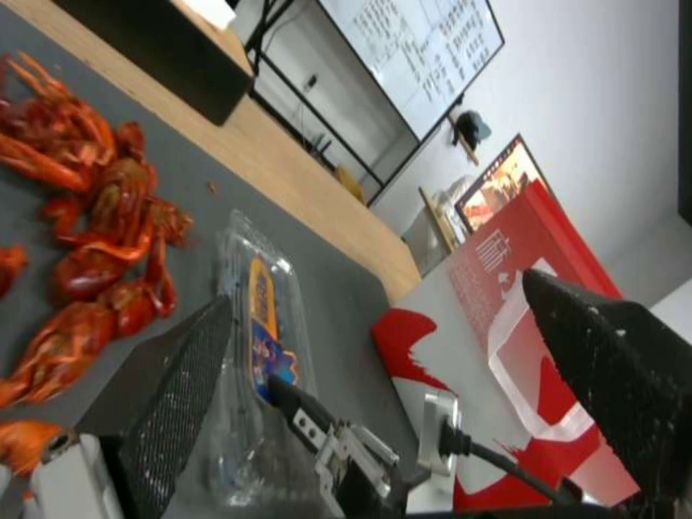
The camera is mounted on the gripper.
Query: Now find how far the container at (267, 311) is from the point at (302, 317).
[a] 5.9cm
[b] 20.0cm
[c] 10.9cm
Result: [a]
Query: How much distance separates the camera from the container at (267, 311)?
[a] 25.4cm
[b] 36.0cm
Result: [b]
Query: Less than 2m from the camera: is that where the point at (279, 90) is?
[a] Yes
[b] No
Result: [b]
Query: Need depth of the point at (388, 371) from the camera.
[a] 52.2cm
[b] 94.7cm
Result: [a]
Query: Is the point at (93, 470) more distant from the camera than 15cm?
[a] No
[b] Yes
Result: [a]
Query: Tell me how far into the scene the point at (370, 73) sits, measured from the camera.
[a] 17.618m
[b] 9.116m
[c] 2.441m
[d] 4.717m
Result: [c]
